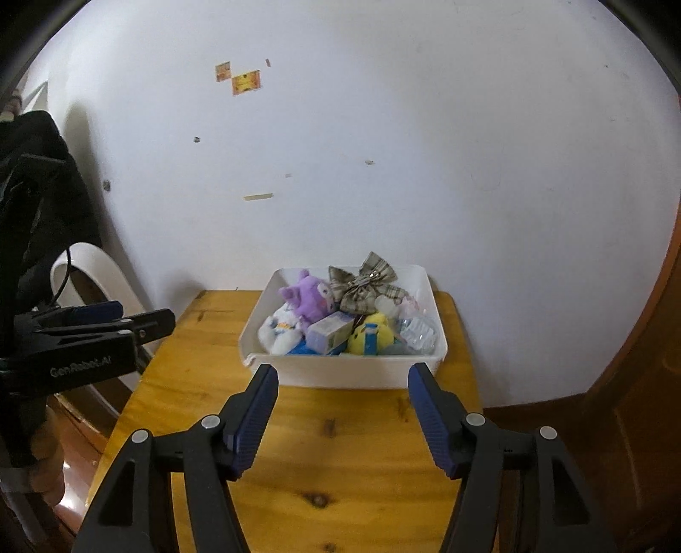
(1) Which is the closer of the two, the white bin near 341,374 or pixel 316,207?
Solution: white bin near 341,374
(2) Compare the depth of the wooden table near 341,460 and the white plush near 278,330. Which is farther?
Solution: white plush
(3) Give the depth of the purple plush near 307,295 relative to the camera. I need it in centimeters. Leave out the unit.
Solution: 44.6
(4) How far into the scene is the lilac box near 331,333, counting from the camera? I need it in centimeters. Leave out the unit.
Solution: 39.7
(5) Tell me how far into the scene the yellow plush near 375,336 sits, measured from the camera. I need it in centimeters. Leave out the unit.
Solution: 40.6
(6) hey which is further back, pixel 152,294 or the plaid bow near 366,283
Solution: pixel 152,294
(7) Give the depth of pixel 421,164 relative to the camera. I need it in centimeters. Leave out the unit.
Solution: 42.9
